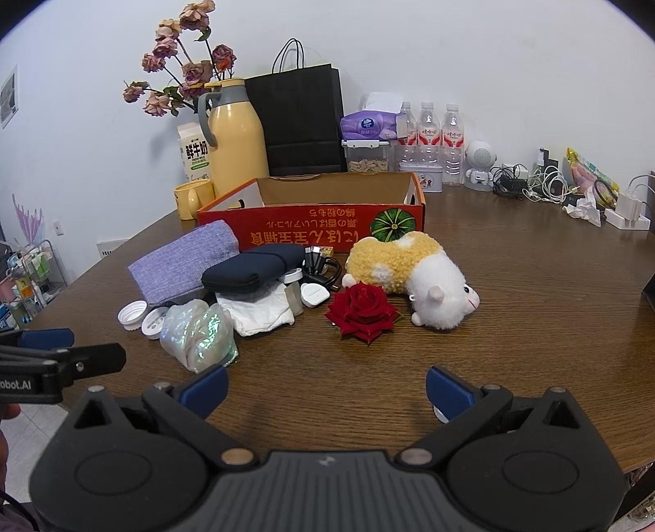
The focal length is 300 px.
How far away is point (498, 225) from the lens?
18.93 inches

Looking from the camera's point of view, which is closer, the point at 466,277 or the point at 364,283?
the point at 364,283

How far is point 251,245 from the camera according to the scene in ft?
1.42

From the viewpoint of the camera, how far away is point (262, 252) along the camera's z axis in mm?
340

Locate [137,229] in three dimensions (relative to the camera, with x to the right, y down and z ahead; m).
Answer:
(-0.801, -0.276, 1.076)

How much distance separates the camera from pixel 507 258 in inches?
14.73

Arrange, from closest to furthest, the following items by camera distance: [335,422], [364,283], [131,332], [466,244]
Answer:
1. [335,422]
2. [364,283]
3. [131,332]
4. [466,244]

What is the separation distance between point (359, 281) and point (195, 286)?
0.564 feet

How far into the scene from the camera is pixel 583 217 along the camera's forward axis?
0.50 m

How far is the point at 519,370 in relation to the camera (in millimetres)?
212

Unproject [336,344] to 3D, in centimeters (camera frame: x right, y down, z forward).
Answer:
(0.7, 4.3, 26.4)

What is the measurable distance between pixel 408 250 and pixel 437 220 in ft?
0.86

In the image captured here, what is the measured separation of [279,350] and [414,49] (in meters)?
0.80

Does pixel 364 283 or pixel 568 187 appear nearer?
pixel 364 283

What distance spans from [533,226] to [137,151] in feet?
4.10

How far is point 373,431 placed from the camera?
18.8cm

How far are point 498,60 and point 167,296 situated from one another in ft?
3.00

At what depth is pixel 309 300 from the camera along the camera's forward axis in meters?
0.31

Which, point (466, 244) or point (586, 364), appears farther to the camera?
point (466, 244)

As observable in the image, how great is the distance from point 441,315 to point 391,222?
16.8cm

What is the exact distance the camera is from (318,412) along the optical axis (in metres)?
0.21

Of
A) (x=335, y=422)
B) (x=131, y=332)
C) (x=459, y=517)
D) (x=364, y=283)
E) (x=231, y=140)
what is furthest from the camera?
(x=231, y=140)

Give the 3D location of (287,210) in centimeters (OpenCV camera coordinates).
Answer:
(-5.5, -11.2, 39.1)
